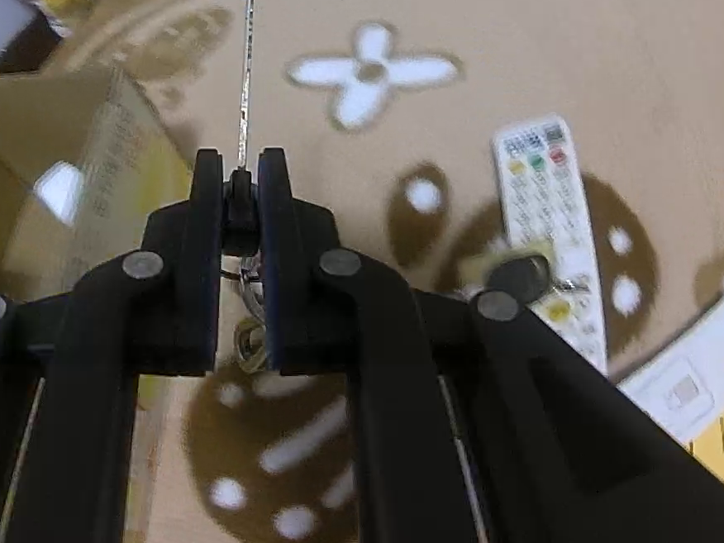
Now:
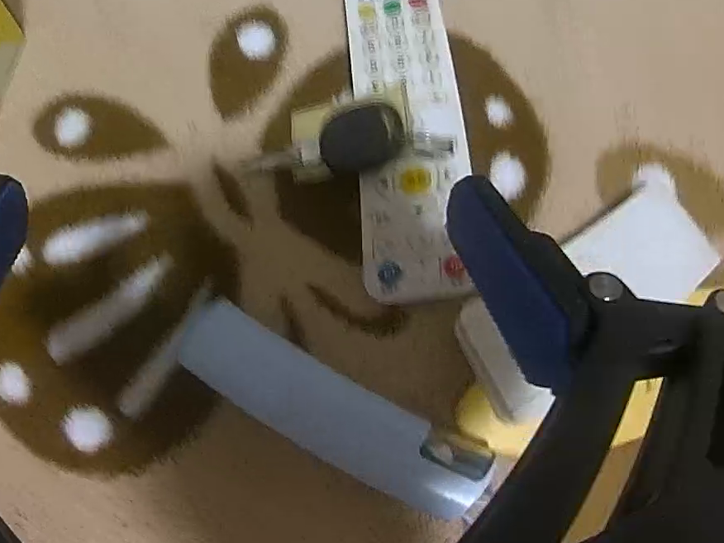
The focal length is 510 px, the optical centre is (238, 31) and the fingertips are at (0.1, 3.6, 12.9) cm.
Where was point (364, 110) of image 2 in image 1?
[520, 260]
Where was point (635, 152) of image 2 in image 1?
out of view
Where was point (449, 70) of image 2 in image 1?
[584, 216]
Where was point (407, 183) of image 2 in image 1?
[552, 314]
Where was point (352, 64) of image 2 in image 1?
[505, 215]
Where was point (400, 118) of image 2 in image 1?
[549, 265]
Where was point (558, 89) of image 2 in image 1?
[666, 211]
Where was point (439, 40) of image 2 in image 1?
[576, 190]
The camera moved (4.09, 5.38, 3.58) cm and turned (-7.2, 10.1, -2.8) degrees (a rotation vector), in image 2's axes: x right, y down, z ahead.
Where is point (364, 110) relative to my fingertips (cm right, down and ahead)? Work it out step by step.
Same point in image 1: (520, 260)
Lens distortion: too large to triangulate
Estimated depth ≈ 18.1 cm
Right of the camera ≈ 4.6 cm
Down from the camera ≈ 2.9 cm
From the fingertips = (right, down, depth) - fingertips = (4.6, 2.9, 18.1) - (0.1, 3.6, 12.9) = (4.5, -0.7, 5.2) cm
If I closed now, would that point be between the fingertips? no
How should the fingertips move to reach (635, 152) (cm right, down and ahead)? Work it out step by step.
Same point in image 1: out of view, so can't triangulate
Estimated depth ≈ 16.8 cm
Right of the camera ≈ 17.3 cm
Down from the camera ≈ 5.3 cm
From the fingertips = (right, down, depth) - fingertips = (17.3, 5.3, 16.8) - (0.1, 3.6, 12.9) = (17.2, 1.7, 3.9) cm
If I closed now, would that point be between the fingertips? no
